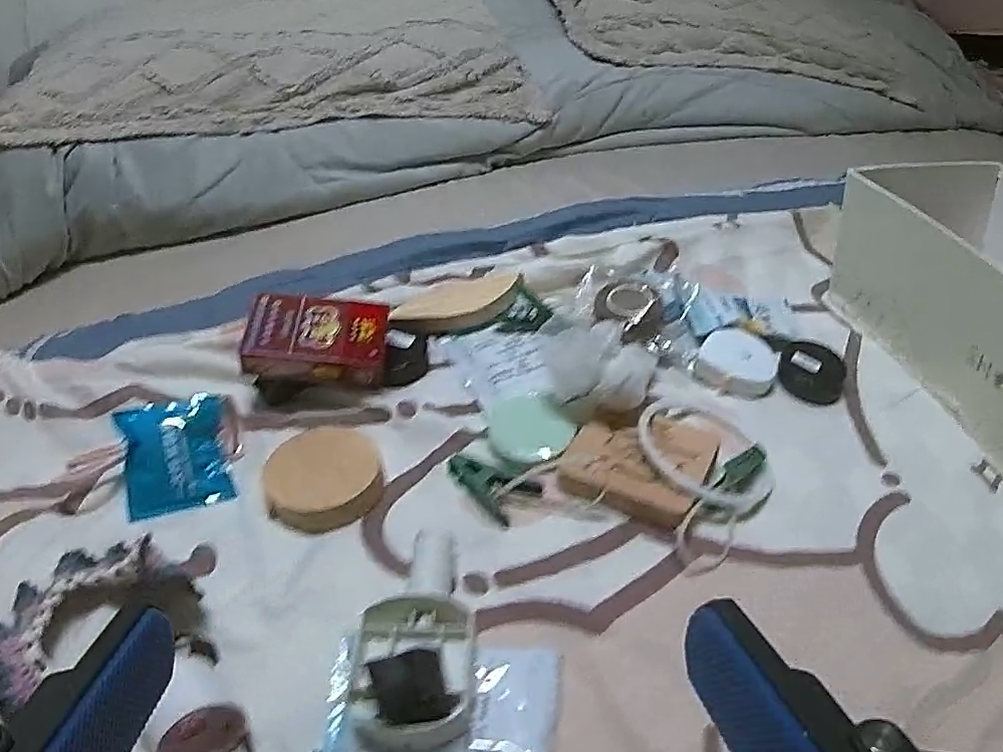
If this photo were rotated 90 degrees counterclockwise, would the wooden lid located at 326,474 end up nearer the top or bottom?
Answer: bottom
If the robot kept only the right half of the image, would the red box located at 309,338 still be visible?
Answer: no
